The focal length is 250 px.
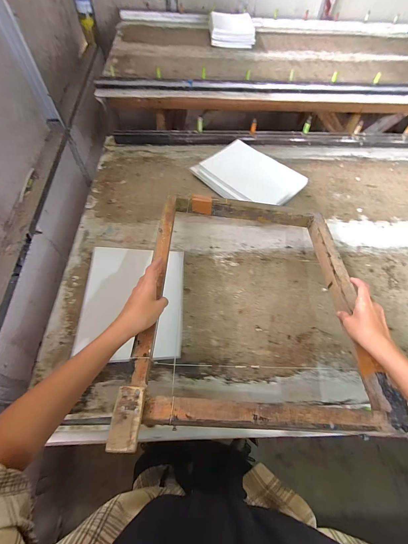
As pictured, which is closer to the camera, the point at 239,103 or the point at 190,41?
the point at 239,103

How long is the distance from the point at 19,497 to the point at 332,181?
985 millimetres

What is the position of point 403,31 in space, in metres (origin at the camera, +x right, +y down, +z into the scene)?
(1.237, -1.479, 1.596)

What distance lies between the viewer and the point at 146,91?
1131 mm

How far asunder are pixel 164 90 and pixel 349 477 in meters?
1.968

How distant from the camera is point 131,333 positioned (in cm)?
33.9

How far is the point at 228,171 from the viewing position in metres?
0.768

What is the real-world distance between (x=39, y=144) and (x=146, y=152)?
627 mm

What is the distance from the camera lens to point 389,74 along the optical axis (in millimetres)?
1336

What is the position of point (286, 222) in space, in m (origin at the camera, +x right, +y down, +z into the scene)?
(0.216, -0.127, 0.649)

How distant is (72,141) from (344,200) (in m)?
1.374

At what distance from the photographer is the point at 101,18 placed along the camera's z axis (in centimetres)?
186.3

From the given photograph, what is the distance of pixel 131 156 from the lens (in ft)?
2.847

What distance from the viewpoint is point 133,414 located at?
0.282 meters

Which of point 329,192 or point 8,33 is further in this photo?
point 8,33

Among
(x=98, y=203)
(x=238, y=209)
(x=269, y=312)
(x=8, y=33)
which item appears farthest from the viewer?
(x=8, y=33)

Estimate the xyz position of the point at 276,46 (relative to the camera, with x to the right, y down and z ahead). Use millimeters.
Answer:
(403, -1248, 1437)

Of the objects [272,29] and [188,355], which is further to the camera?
[272,29]

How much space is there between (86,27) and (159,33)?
2.373ft

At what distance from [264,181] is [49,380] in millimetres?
709

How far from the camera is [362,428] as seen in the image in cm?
31.4

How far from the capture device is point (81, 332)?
509 millimetres

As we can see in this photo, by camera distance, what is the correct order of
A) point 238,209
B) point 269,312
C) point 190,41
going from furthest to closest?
point 190,41, point 238,209, point 269,312
